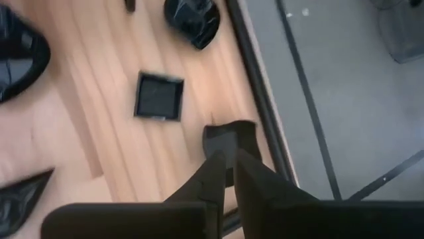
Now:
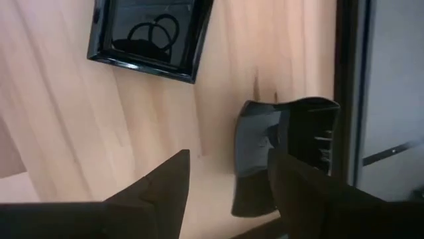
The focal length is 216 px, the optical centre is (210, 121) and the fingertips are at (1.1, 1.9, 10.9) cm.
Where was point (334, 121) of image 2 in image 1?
[256, 131]
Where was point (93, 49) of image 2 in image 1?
[135, 112]
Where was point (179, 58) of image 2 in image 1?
[171, 112]
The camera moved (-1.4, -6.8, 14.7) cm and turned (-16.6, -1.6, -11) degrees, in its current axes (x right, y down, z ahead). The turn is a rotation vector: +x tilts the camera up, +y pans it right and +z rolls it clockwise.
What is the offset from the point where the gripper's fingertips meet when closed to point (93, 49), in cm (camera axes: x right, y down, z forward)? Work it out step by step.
Same point in image 1: (135, 112)
Lens distortion: small
Without the rotation = (135, 112) rotated by (16.6, 1.6, 11) degrees = (146, 33)
Shift in x = 146 − 93 = 53 px
Pixels from centre = 146 − 210 = -64 px
Depth = (focal length × move right − pixels from centre × move ahead) ÷ shift = (216 × (-1.4) − (-64) × 14.7) ÷ 53 = (-302.4 − (-940.8)) ÷ 53 = 638.4 ÷ 53 = 12.0 cm
Right of the camera = (x − centre x) × depth ÷ focal length = (93 − 210) × 12.0 ÷ 216 = -6.5 cm
Down from the camera = (y − centre y) × depth ÷ focal length = (49 − 121) × 12.0 ÷ 216 = -4.0 cm
Offset = (right, down, depth) − fingertips = (-6.5, -4.0, 12.0) − (1.1, 1.9, 10.9) = (-7.6, -5.9, 1.1) cm
Between the fingers? no
